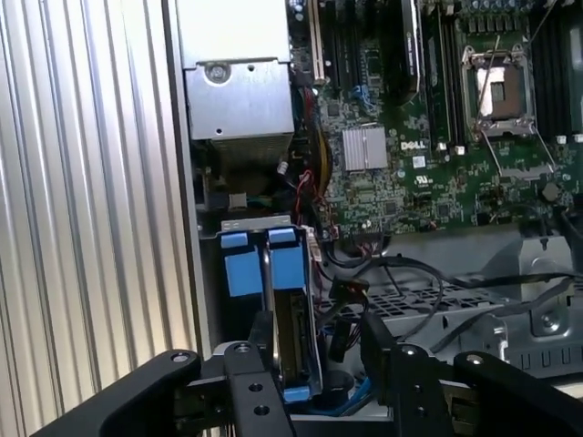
The point at (219, 299) or the point at (362, 95), which one's closer? Tell me briefly. Going with the point at (219, 299).
Which is nearer in depth, the point at (76, 244) or the point at (307, 135)? Answer in a sentence. The point at (307, 135) is closest.
distance from camera to the point at (194, 282)? (Unit: m) Round it. Tell me briefly. Depth: 0.22m.
i need the depth for the point at (100, 74)
(Unit: m) Round it. Answer in a sentence. The point at (100, 74) sits about 0.38m away.
What's the depth of the point at (176, 115) in this frame? (Unit: m) Round it. Answer in a sentence. It's roughly 0.21m from the lens.
